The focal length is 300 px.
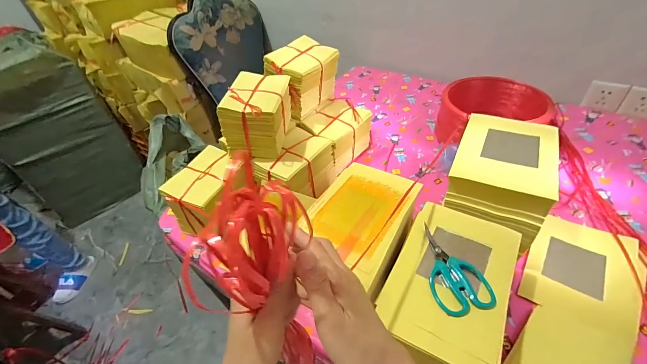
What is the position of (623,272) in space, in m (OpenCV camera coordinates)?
(0.531, 0.160, 0.524)

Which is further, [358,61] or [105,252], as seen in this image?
[105,252]

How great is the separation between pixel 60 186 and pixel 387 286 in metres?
1.944

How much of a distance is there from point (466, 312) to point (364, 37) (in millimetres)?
1180

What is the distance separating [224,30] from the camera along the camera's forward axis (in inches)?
49.48

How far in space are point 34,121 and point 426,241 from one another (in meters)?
1.688

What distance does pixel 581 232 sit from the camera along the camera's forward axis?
0.581 metres

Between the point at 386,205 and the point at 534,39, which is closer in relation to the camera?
the point at 386,205

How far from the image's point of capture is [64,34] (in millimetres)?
1534

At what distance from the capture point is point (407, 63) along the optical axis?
4.078ft

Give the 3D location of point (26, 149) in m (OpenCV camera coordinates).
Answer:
(-1.332, -0.147, 1.330)

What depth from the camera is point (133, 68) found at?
4.767 feet

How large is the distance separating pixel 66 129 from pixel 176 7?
2.701 feet

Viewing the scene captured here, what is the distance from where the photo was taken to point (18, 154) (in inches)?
51.63

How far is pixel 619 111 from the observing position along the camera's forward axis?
849 mm

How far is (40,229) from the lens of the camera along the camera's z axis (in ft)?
4.120

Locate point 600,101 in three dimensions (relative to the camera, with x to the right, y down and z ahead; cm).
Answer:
(81.2, -23.6, 86.8)

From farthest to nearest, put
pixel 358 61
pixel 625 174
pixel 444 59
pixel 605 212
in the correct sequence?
pixel 358 61 > pixel 444 59 > pixel 625 174 > pixel 605 212

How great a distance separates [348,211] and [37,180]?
182.2 cm

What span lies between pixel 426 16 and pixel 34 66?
1.622 metres

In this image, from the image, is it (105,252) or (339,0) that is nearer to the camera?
(339,0)

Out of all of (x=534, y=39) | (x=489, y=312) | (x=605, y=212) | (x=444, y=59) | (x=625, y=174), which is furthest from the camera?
(x=444, y=59)

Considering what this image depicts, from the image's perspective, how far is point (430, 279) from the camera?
1.477 feet
